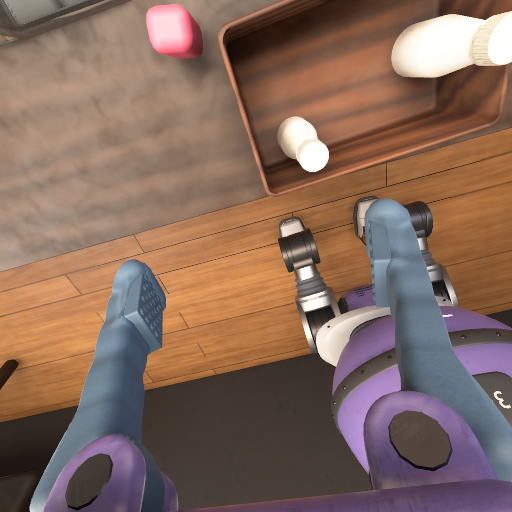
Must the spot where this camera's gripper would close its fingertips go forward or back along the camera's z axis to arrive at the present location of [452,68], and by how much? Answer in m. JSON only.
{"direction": "forward", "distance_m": 0.102}

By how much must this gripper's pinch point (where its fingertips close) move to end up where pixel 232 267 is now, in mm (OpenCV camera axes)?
(-114, 56, 1222)

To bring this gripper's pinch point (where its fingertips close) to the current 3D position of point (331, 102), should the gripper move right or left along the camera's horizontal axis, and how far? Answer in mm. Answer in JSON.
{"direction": "right", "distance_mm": 86}

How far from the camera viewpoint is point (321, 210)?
1.220m

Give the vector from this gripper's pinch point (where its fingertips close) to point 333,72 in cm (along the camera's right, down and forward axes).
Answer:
(8.4, -19.9, 16.9)

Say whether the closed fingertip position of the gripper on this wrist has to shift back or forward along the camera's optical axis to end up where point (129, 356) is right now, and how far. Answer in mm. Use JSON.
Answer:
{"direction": "back", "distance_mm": 40}

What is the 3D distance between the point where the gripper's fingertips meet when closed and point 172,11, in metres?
0.202

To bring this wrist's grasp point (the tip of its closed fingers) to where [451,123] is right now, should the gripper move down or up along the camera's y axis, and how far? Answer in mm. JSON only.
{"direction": "up", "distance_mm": 131}

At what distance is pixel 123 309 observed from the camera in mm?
109

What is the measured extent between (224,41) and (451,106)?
247 millimetres

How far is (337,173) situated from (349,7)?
166mm

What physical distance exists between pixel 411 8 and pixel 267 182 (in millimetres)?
222

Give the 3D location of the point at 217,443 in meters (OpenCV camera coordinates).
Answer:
(-0.201, 0.978, 1.462)

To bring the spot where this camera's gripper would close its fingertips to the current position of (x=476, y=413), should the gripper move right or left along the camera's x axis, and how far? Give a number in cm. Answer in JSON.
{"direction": "right", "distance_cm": 4.0}

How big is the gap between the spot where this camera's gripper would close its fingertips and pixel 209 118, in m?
0.254

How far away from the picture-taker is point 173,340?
1.613 metres

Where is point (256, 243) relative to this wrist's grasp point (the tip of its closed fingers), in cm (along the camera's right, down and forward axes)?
(0.2, -5.7, 115.6)

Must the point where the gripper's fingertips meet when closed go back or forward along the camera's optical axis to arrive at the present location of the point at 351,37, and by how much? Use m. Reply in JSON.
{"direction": "forward", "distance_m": 0.153}

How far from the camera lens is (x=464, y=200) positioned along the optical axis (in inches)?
48.51

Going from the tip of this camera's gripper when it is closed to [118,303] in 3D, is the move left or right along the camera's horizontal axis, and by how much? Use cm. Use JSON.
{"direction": "left", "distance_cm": 5.6}
